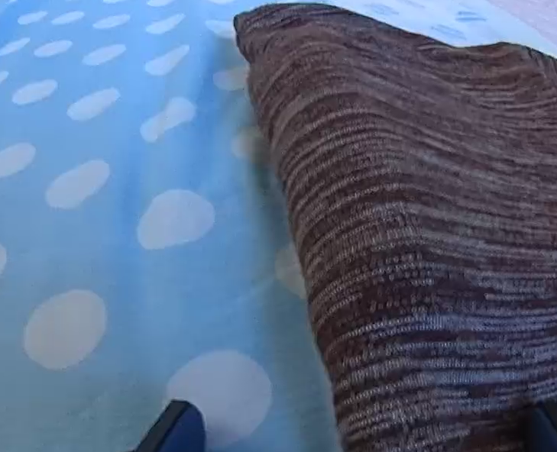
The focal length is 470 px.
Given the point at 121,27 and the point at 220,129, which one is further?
the point at 121,27

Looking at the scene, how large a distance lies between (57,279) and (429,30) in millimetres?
313

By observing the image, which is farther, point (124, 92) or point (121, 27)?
point (121, 27)

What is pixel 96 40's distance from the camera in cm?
31.3

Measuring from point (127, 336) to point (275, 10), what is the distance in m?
0.184

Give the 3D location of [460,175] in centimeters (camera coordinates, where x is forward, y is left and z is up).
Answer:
(13.4, -5.5, 1.6)

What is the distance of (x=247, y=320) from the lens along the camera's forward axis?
139mm

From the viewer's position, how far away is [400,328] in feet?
0.328

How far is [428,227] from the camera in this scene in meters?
0.113

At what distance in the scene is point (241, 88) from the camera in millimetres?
243

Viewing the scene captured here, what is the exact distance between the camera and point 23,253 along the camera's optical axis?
0.162 m

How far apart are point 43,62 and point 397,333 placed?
31.1cm

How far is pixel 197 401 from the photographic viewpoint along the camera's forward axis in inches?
4.69

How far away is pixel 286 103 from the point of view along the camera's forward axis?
161mm

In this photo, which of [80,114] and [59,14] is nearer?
[80,114]

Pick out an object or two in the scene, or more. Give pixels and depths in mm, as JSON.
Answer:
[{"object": "brown striped knit garment", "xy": [495, 281], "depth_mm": 110}, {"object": "blue polka-dot blanket", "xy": [29, 235], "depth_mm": 169}]

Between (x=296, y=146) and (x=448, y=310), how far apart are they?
7.0cm

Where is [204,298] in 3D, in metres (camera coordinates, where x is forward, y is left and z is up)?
(0.145, 0.024, -0.022)
